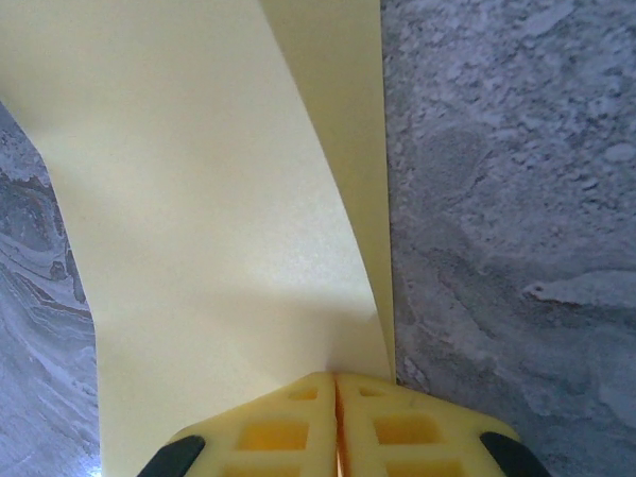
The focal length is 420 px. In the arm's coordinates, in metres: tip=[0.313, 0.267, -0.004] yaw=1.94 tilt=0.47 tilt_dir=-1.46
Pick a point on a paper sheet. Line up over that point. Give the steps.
Paper sheet: at (202, 113)
Spot straight below the gripper: (345, 390)
Error right in the image ≈ -0.028 m
Error up in the image ≈ 0.060 m
Image right, in the arm's axes = (cos(yaw), sin(yaw)) = (cos(1.94), sin(1.94)) = (-0.361, 0.933)
Image up, in the arm's axes = (-sin(yaw), cos(yaw)) = (-0.933, -0.361)
Move = error right × image right + error up × image up = -0.028 × (-0.361, 0.933) + 0.060 × (-0.933, -0.361) = (-0.046, -0.048) m
Target = tip + move = (0.313, 0.267) + (-0.046, -0.048) = (0.267, 0.219) m
Distance to move = √((-0.046)² + (-0.048)²) = 0.066 m
Lined up before the move (within 0.02 m)? 0.066 ≥ 0.02, so no
